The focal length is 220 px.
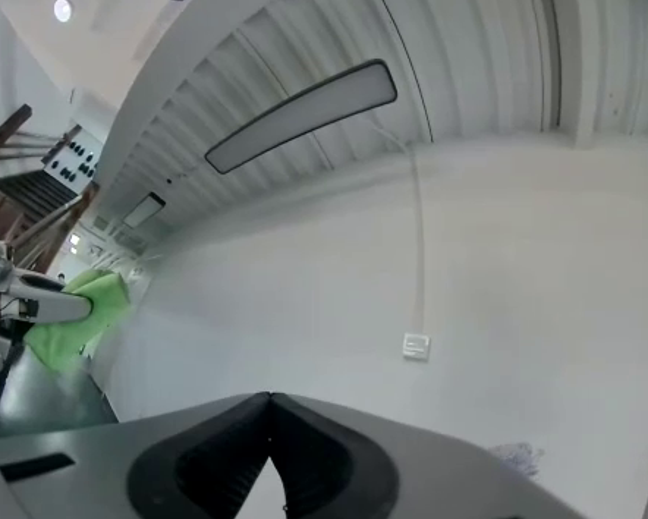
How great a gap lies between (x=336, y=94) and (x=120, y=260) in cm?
531.7

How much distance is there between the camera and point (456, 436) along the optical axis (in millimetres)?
560

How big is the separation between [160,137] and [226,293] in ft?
5.268

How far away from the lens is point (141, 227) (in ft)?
9.181

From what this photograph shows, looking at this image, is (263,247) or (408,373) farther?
(263,247)

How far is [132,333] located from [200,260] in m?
1.389

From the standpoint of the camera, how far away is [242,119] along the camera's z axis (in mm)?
1438

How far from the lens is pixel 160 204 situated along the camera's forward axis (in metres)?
1.928

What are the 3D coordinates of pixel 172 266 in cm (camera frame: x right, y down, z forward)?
(-183.0, 4.5, 229.3)

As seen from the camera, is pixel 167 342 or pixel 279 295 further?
pixel 167 342

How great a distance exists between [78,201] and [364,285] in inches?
122.82

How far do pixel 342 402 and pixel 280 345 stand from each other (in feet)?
1.385

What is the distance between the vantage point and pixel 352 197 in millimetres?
1425

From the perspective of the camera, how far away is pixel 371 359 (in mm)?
829

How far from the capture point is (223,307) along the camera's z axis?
141.7cm

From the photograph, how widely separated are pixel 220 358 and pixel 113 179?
2758mm

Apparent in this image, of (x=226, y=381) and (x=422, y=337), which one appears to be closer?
(x=422, y=337)

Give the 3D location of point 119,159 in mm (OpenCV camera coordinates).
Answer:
(-2081, -1167, 1654)

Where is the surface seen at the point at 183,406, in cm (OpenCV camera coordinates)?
(-87.4, 95.9, 105.4)

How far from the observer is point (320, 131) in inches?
57.75

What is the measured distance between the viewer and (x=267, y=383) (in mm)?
946

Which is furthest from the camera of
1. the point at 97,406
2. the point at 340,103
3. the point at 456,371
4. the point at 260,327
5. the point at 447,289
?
the point at 97,406

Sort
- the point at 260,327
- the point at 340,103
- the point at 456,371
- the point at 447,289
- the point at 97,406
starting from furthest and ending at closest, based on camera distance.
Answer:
the point at 97,406 → the point at 260,327 → the point at 340,103 → the point at 447,289 → the point at 456,371
